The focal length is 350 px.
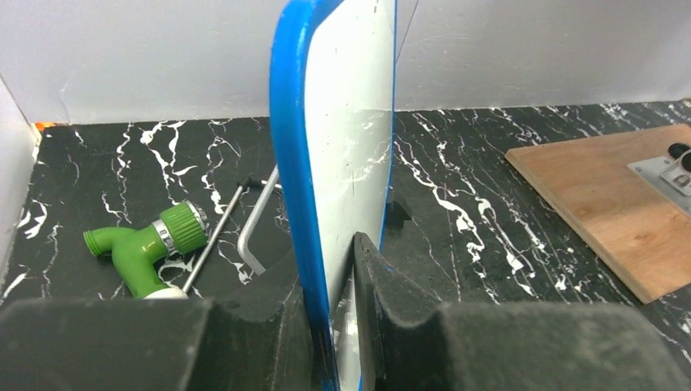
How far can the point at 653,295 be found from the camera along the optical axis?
0.34 m

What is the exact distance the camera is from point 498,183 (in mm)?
432

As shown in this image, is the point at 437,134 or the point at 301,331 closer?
the point at 301,331

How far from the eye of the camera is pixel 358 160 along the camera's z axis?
0.13m

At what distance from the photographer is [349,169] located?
11.3cm

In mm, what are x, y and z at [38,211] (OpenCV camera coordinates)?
(-251, 10, 290)

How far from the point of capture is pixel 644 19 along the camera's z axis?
52.1cm

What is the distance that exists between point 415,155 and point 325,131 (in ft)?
1.21

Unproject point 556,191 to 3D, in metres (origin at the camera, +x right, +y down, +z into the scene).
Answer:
(0.265, -0.010, 0.424)

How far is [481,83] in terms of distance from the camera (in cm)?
51.1

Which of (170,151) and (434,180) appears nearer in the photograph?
(170,151)

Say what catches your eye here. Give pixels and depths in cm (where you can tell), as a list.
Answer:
- whiteboard (350,122): 10.9 cm
- green hose fitting (147,244): 25.9 cm
- hex key (254,216)

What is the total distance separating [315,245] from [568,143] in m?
0.55

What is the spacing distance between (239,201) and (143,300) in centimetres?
31.2

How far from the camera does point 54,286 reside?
0.831 feet

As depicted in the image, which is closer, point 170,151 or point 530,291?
point 530,291

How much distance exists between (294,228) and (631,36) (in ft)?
2.32

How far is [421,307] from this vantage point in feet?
0.24
